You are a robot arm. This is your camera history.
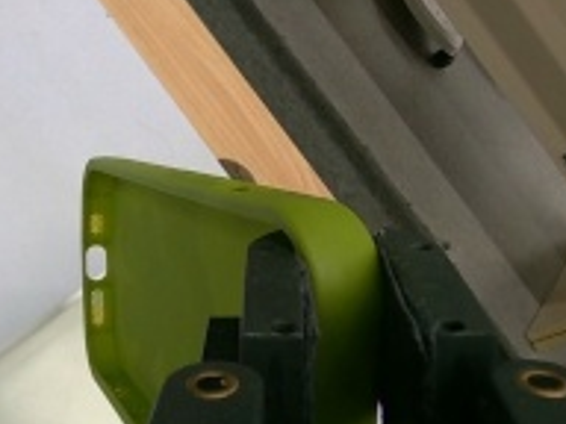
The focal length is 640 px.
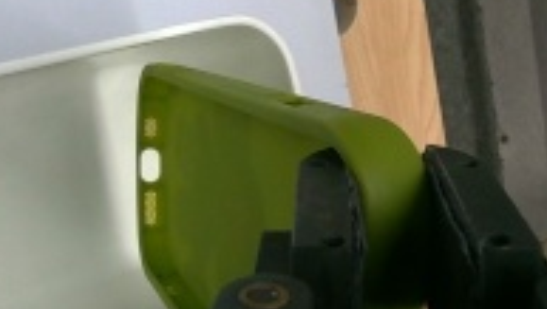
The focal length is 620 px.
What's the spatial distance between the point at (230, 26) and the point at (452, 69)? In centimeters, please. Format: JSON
{"result_cm": 124.0}
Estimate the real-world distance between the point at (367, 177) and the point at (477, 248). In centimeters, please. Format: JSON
{"result_cm": 2.2}
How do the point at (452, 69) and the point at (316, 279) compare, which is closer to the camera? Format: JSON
{"result": "point at (316, 279)"}
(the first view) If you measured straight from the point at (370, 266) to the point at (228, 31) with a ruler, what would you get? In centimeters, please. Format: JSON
{"result_cm": 148.2}
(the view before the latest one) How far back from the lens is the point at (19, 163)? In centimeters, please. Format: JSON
{"result_cm": 36.7}
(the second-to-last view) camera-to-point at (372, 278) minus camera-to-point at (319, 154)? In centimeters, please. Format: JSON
{"result_cm": -140.2}
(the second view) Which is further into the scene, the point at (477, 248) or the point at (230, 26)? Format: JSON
{"result": "point at (230, 26)"}
